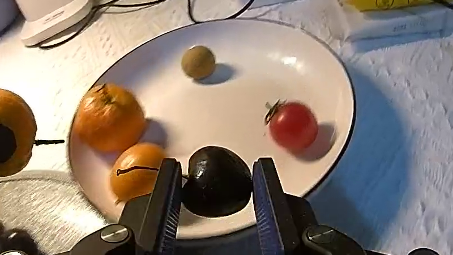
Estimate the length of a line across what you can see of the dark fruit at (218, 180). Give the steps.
Physical span: about 2.7 cm
Opposite edges: (210, 218), (226, 148)
Span in pixels = sqrt((226 - 210)^2 + (218 - 148)^2) = 72 px
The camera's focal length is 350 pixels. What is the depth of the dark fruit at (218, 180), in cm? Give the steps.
Depth = focal length * physical span / span in pixels = 350 * 2.7 / 72 = 13.1 cm
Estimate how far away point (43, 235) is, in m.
0.181
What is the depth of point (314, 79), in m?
0.219
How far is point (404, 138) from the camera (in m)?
0.186
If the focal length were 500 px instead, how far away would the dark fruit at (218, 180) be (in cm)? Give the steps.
Depth = focal length * physical span / span in pixels = 500 * 2.7 / 72 = 18.8 cm
